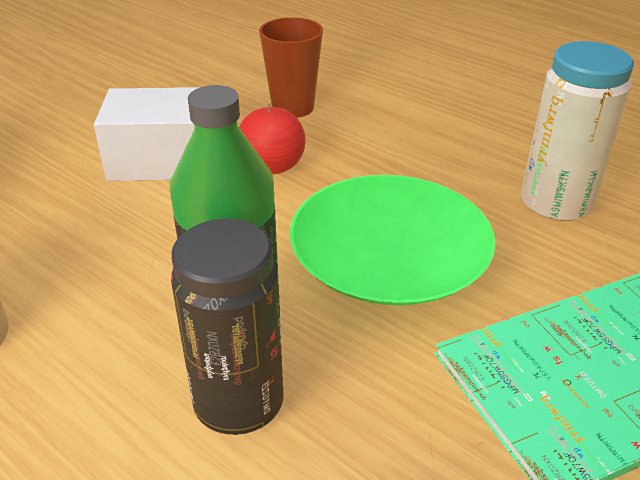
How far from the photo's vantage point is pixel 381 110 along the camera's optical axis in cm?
82.2

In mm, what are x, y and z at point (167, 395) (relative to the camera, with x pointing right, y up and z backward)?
(-107, -109, -502)

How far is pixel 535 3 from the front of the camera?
3.545 ft

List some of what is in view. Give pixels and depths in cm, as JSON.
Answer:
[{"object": "bowl", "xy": [392, 239], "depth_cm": 63.2}, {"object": "box", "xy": [143, 132], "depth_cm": 67.6}]

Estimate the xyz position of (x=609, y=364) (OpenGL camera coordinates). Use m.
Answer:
(0.207, -0.089, -0.512)

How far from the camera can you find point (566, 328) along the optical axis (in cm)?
53.9

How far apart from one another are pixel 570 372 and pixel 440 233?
0.176m

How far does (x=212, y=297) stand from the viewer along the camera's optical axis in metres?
0.395

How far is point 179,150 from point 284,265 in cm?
17.0

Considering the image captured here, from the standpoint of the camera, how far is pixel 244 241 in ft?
1.356

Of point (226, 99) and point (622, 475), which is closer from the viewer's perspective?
point (226, 99)

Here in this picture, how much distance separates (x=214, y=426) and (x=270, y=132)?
12.05 inches

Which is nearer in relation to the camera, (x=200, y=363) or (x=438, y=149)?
(x=200, y=363)

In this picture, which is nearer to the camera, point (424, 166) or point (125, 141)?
point (125, 141)

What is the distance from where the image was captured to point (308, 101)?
80.1cm

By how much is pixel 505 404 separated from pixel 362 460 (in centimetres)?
10.5

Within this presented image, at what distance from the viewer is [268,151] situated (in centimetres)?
67.9

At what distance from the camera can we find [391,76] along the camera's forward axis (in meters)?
0.890
